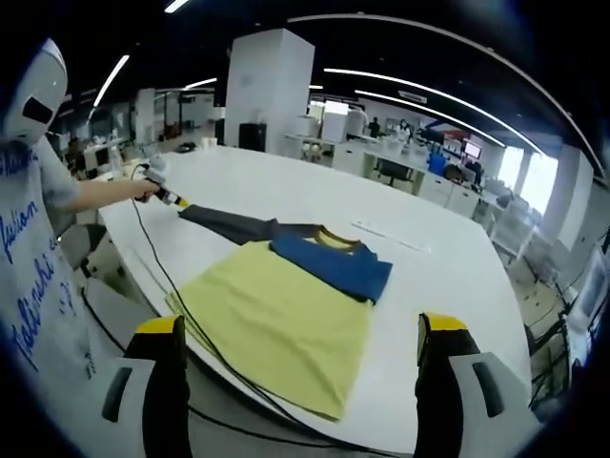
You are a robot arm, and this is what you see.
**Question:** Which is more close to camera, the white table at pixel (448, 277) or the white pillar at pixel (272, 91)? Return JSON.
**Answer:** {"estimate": "white table"}

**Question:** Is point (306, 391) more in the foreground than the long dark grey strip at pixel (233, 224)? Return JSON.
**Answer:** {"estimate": true}

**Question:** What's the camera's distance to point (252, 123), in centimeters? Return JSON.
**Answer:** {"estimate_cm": 252.5}

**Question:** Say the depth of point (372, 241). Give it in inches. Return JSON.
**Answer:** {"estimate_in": 22.9}

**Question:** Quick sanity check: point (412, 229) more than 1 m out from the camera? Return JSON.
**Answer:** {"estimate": false}

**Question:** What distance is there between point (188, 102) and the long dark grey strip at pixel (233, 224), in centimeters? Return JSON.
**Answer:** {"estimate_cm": 612.8}

